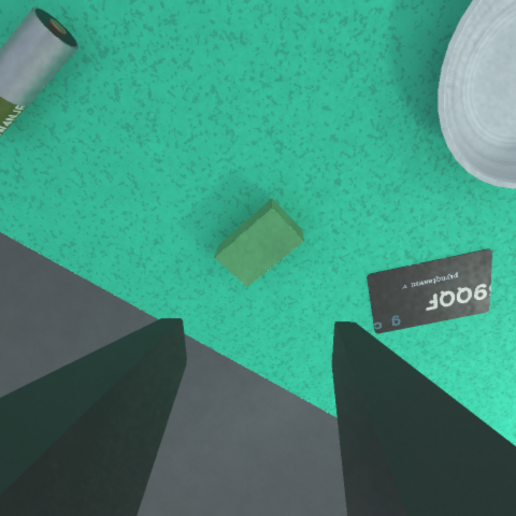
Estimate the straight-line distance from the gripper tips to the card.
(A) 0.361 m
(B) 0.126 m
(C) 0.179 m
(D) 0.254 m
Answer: C
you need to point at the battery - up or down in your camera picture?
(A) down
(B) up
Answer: B
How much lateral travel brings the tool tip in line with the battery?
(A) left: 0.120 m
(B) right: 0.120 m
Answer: A
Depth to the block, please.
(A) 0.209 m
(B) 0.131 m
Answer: A
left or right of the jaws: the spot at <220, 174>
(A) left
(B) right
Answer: A
